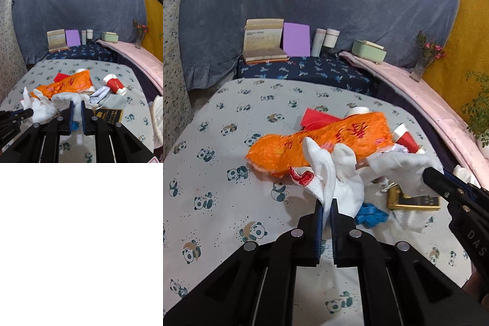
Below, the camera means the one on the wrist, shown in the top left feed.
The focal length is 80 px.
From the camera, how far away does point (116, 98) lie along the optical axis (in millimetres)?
227

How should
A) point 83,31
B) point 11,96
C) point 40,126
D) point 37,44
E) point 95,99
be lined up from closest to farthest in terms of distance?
point 40,126
point 95,99
point 11,96
point 37,44
point 83,31

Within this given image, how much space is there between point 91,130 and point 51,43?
3.118ft

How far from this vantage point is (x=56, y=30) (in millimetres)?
736

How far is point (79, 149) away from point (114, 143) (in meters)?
0.147

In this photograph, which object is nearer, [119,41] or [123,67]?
[123,67]

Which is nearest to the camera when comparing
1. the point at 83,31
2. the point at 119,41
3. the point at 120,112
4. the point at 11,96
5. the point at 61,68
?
the point at 120,112

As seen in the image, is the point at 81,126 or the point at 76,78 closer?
the point at 81,126

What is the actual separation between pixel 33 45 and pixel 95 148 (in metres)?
1.007

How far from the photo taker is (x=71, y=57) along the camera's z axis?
2.037 ft

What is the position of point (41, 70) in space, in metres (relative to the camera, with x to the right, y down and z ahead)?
(-0.244, -0.073, 0.435)

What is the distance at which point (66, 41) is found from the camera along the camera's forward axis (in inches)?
32.74

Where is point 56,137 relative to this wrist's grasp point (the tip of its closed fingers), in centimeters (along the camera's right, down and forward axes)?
(-1.5, 0.7, -7.5)

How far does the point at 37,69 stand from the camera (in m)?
0.446

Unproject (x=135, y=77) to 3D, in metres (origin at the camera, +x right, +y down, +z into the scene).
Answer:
(0.314, -0.030, 0.374)

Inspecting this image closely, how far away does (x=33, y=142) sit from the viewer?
41 mm

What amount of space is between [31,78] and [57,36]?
647mm

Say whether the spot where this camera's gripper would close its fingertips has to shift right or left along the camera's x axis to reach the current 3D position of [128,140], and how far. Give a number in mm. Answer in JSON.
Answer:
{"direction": "right", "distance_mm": 51}

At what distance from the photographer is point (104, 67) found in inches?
16.93

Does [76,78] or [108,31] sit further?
[108,31]

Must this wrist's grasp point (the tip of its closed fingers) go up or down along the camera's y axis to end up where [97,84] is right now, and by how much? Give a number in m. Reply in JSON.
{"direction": "up", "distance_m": 0.031}

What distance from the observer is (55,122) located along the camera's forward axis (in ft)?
0.233

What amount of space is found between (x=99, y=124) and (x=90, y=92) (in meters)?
0.161

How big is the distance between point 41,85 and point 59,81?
9.1cm

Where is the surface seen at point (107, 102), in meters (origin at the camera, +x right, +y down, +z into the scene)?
(0.078, 0.063, 0.220)

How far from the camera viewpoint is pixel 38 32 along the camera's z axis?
0.647 meters

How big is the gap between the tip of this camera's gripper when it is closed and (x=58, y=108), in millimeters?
62
